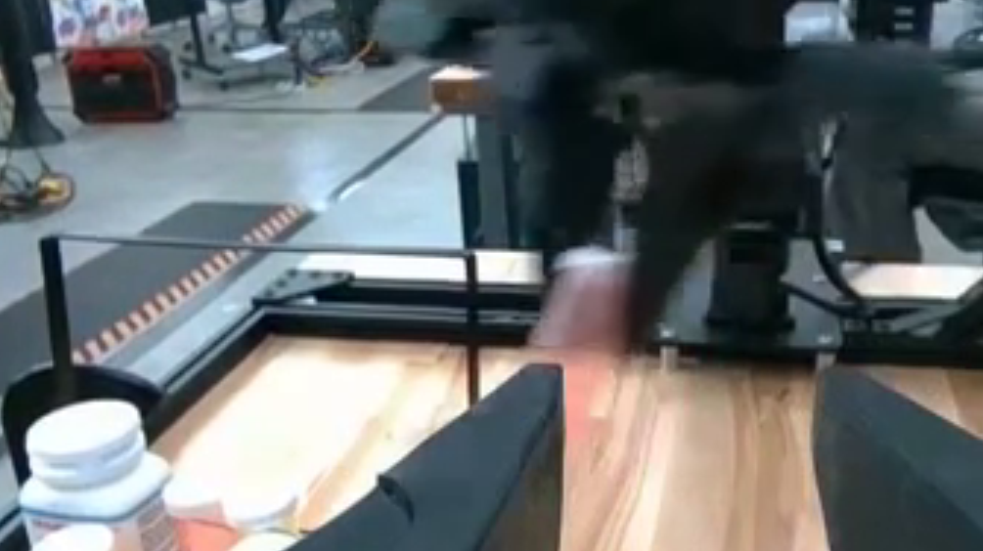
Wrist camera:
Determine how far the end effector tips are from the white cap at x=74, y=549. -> I'd put it at 12.7 inches.
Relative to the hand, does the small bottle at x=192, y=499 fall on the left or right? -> Confirmed: left.
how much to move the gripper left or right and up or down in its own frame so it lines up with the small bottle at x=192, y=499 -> It's 7.0 inches left and 6.4 inches down.
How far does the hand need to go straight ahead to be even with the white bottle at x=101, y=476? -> Roughly 8.4 inches ahead of the tips.
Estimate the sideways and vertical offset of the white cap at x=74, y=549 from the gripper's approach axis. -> It's 8.2 inches left and 6.4 inches down in the gripper's frame.
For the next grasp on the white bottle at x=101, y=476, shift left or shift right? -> Hmm, left.
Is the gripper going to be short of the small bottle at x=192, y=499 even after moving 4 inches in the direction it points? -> yes
